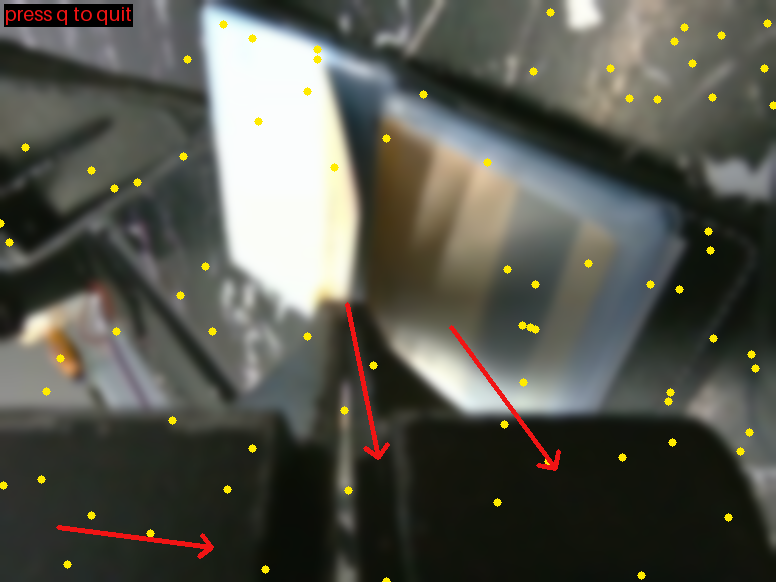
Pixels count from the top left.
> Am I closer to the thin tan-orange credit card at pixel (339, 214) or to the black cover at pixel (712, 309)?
thin tan-orange credit card
